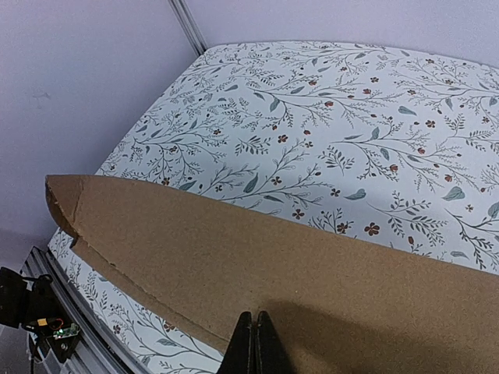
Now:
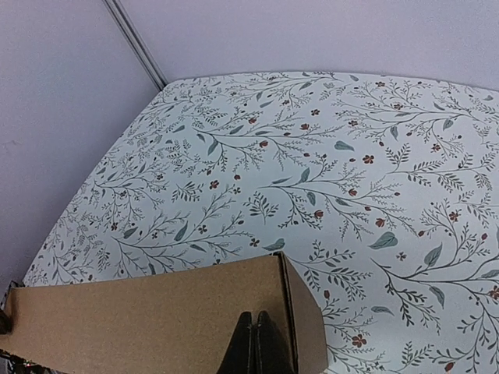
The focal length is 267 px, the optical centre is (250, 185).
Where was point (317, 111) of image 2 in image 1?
[376, 79]
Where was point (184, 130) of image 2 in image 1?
[238, 89]
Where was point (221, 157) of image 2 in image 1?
[285, 114]
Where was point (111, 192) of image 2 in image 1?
[157, 148]
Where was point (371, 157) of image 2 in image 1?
[432, 122]
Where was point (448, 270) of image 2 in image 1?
out of view
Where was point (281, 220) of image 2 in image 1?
[359, 172]
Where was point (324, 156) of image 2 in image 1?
[390, 118]
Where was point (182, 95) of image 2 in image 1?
[227, 58]
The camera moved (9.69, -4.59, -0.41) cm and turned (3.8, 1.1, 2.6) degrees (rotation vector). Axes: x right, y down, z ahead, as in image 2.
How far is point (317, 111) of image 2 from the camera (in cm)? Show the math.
Same point in image 1: (376, 79)
Lens distortion: too large to triangulate
Depth by eye ~ 44.0 cm
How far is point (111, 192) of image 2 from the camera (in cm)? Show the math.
Same point in image 1: (157, 148)
Lens distortion: too large to triangulate
Depth by eye ~ 50.8 cm
